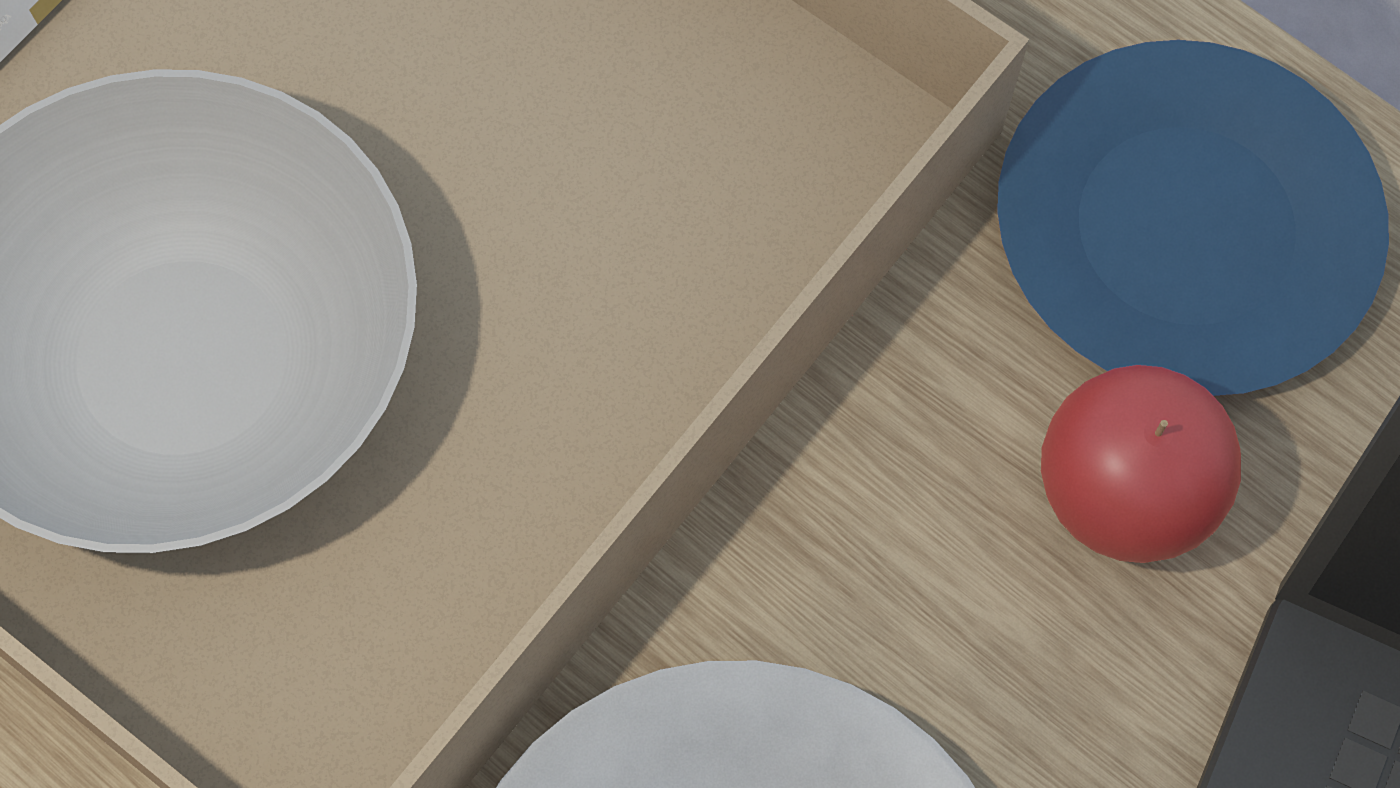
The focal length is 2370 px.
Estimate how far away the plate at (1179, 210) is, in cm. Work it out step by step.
Actual span ≈ 15.0 cm
Opposite edges: (1002, 169), (1385, 259)
Span in the image = √((1385 − 1002)² + (259 − 169)²) = 393 px
Distance = focal length × actual span ÷ span in the image = 2370 × 15.0 ÷ 393 = 90.5 cm
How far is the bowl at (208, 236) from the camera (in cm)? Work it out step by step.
Actual span ≈ 17.9 cm
Opposite edges: (208, 72), (208, 542)
Span in the image = 542 − 72 = 470 px
Distance = focal length × actual span ÷ span in the image = 2370 × 17.9 ÷ 470 = 90.3 cm
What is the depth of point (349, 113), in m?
0.938
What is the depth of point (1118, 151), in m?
0.937
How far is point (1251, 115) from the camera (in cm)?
93.7
